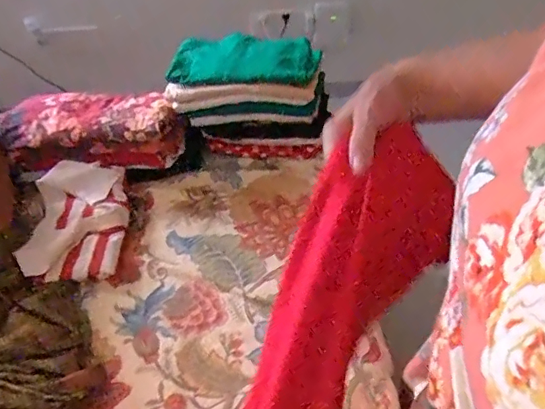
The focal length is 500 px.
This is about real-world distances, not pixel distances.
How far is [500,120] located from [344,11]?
4.853 ft

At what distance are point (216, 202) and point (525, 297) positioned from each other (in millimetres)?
683

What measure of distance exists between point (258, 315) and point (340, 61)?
3.999 ft

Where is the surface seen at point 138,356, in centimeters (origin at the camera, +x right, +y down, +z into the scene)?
(-18.7, 21.2, 70.1)

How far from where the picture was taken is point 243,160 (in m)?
0.933

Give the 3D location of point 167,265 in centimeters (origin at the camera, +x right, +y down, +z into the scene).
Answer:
(-16.7, 9.7, 80.4)

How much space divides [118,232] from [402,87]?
20.33 inches

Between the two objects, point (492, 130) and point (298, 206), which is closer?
point (492, 130)

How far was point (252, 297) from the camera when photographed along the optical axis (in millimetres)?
761

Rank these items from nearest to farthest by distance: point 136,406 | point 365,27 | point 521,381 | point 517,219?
point 521,381 → point 517,219 → point 136,406 → point 365,27

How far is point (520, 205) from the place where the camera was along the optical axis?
25.7 cm

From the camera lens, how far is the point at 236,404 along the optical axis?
65.7 cm

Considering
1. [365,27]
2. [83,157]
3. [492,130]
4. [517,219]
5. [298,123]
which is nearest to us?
[517,219]

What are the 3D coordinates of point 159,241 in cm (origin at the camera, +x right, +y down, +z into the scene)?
(-18.7, 6.2, 83.2)

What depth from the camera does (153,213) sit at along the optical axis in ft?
2.812

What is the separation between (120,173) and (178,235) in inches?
5.93

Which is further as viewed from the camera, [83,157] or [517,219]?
[83,157]

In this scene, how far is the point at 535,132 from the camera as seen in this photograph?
264 millimetres

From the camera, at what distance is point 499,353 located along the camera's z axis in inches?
9.28

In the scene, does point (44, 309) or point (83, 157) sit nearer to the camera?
point (44, 309)

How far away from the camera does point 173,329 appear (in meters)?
0.730

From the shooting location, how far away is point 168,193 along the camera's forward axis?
885mm

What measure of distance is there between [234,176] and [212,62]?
0.203 metres
